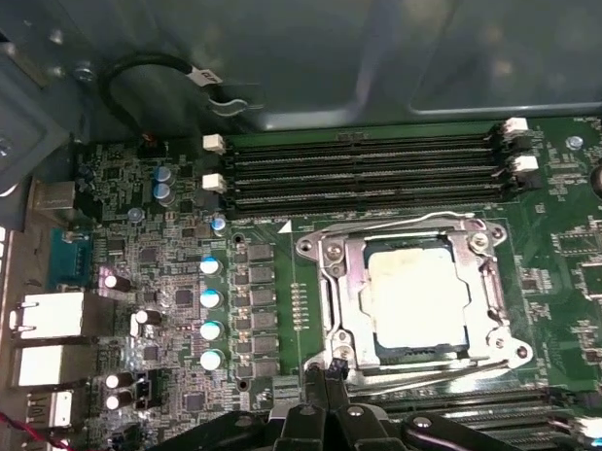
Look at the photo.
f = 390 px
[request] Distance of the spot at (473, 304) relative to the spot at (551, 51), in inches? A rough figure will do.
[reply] 4 inches.
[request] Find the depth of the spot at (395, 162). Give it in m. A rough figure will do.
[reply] 0.20 metres.
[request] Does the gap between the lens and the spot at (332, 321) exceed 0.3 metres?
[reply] No.
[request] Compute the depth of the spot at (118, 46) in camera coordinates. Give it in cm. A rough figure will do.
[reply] 14 centimetres.
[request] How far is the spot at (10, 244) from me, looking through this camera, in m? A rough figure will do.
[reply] 0.15 metres.
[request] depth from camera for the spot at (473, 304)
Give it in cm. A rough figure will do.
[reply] 17 centimetres.
